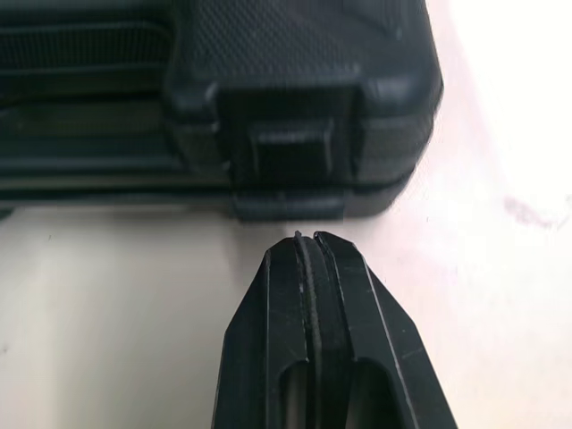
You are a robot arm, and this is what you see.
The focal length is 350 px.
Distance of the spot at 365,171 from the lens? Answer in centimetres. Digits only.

8.3

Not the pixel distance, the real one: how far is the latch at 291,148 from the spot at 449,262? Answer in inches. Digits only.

2.6

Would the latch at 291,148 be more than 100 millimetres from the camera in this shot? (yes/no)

no

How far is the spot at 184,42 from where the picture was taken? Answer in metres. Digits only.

0.072

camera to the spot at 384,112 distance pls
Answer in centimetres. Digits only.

6.8

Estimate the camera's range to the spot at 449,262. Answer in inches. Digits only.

4.3

